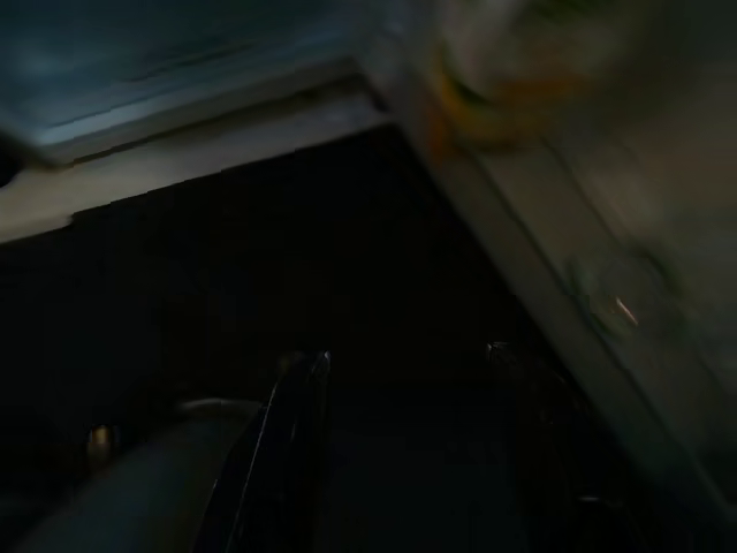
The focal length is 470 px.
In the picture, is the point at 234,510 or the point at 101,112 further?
the point at 101,112

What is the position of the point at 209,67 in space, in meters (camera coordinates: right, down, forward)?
(-0.174, -0.224, 0.501)

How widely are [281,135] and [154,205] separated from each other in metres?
0.182

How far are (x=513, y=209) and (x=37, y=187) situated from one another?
1.996 feet

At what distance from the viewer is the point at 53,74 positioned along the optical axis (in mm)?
443

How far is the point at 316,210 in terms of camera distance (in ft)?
1.860

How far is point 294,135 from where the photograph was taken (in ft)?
1.892

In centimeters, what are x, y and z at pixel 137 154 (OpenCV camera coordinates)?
(-29.3, -15.0, 58.4)

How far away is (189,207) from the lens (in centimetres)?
57.7

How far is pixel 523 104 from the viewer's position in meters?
0.204

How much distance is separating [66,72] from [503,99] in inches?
17.60

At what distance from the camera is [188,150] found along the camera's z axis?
1.905 feet

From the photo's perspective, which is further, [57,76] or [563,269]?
[57,76]

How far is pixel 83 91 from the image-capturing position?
0.481m

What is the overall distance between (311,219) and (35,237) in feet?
1.168

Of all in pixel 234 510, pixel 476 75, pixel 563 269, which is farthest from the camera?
pixel 563 269

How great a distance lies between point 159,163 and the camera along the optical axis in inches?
22.91

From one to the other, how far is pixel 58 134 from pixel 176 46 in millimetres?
187

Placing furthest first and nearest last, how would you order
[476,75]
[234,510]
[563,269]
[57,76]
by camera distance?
1. [57,76]
2. [563,269]
3. [476,75]
4. [234,510]

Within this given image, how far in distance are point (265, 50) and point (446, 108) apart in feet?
1.167

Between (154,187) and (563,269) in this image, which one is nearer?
(563,269)

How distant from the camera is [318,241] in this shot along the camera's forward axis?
1.849 feet

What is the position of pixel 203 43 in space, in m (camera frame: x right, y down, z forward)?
(-0.168, -0.233, 0.466)
